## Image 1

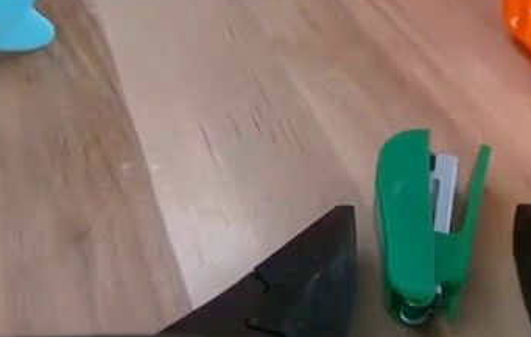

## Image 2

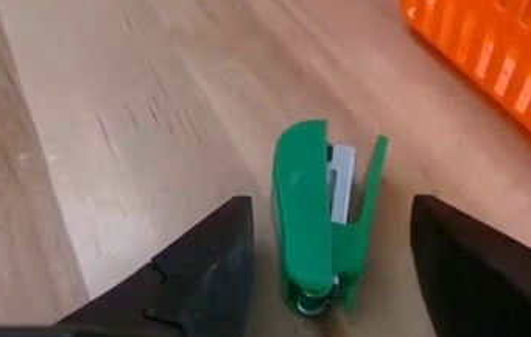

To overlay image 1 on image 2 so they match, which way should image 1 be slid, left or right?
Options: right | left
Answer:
left
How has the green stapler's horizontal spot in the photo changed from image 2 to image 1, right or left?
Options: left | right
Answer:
right
